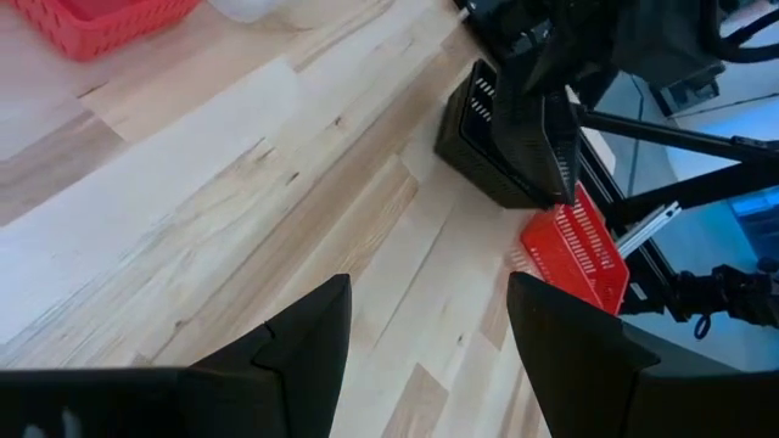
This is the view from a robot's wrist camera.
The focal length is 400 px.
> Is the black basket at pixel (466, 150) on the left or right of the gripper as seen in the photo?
Right.
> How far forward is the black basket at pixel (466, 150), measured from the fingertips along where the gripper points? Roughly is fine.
Around 32cm.
